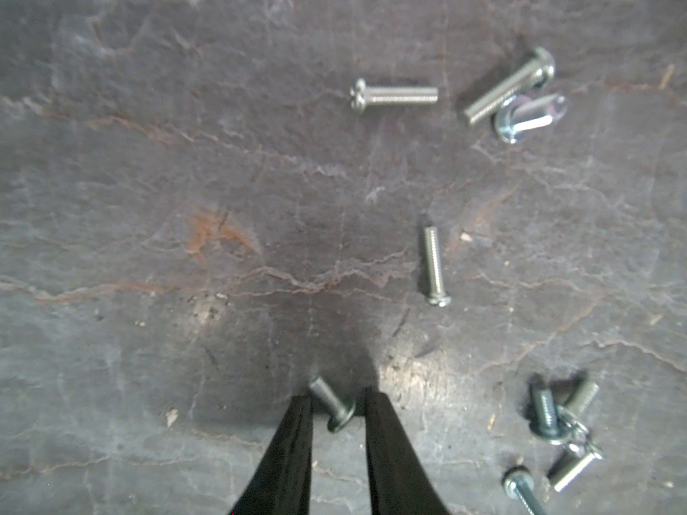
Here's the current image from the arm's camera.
From the camera, how far is pixel (673, 412)?
1: 11.5 cm
2: 3.9 cm
3: 6.6 cm
1
What's the camera depth reading for pixel (336, 315)?
1: 9.0 cm
2: 13.1 cm
1
Tell me the distance from the viewpoint to pixel (8, 238).
1: 7.3 cm
2: 3.4 cm
3: 16.0 cm
4: 34.9 cm
1
